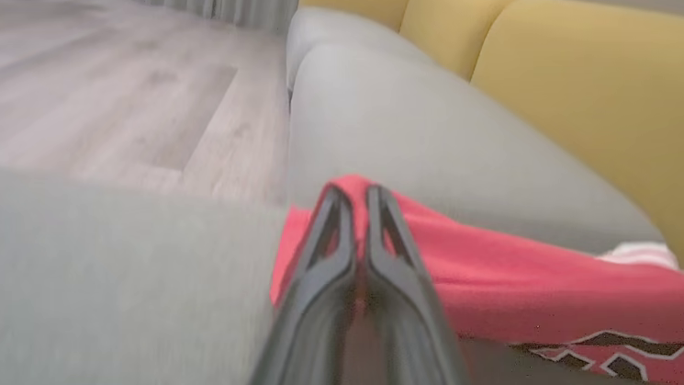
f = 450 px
| farther from camera (point [88, 143] vs point [451, 39]) | point [451, 39] |
| distance from point [380, 50] to point [118, 164] | 84.8 cm |
| real distance point [102, 277] to point [325, 235] | 23.1 cm |
| lens-to-point [325, 235] distance | 9.2 cm |
| point [118, 164] z distance from camera | 114.1 cm |
| nearer the camera, point [102, 277] or point [223, 55] | point [102, 277] |
